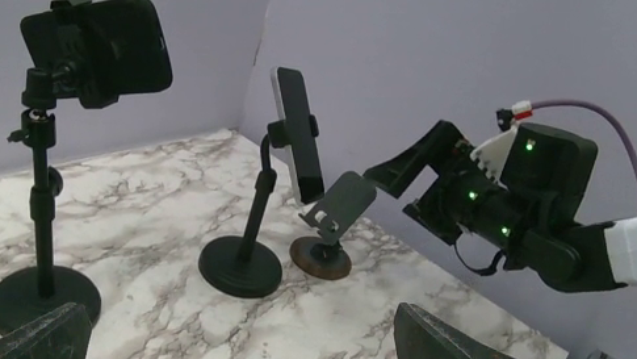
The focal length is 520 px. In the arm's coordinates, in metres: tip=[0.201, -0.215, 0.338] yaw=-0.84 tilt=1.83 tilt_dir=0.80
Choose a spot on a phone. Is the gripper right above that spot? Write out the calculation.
Phone: at (288, 80)
Where the gripper would land: below the picture
Error right in the picture: about 0.047 m
Error up in the picture: about 0.432 m
Picture right, in the arm's axes = (cos(yaw), sin(yaw)) = (cos(-0.84), sin(-0.84)) = (0.667, -0.745)
Picture up, in the arm's axes = (-sin(yaw), cos(yaw)) = (0.745, 0.667)
Move = error right * picture right + error up * picture up = 0.047 * (0.667, -0.745) + 0.432 * (0.745, 0.667) = (0.353, 0.253) m
New position = tip + move = (0.201, -0.215) + (0.353, 0.253) = (0.554, 0.038) m
Distance to move = sqrt(0.353^2 + 0.253^2) = 0.434 m
Lined up (within 0.02 m)? 0.434 >= 0.02, so no
